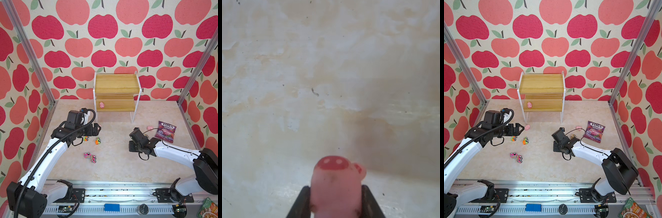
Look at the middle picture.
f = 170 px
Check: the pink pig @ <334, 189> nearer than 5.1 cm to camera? no
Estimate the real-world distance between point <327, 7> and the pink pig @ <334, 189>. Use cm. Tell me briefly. That's roughly 14.0 cm.
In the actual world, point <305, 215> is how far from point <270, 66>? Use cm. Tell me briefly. Approximately 12.9 cm.
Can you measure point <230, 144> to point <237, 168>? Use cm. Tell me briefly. 2.3 cm or so.
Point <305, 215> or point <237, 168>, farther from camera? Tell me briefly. That's point <237, 168>.
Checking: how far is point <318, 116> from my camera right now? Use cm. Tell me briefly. Close to 15.3 cm.
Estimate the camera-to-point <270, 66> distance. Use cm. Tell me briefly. Point <270, 66> sits about 16.4 cm away.
